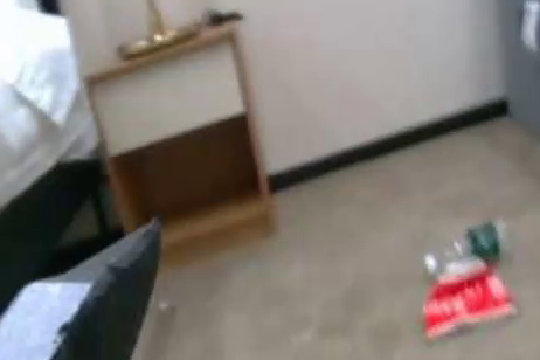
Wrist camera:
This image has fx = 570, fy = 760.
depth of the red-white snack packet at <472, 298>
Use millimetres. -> 1069
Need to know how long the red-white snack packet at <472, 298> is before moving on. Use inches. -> 6
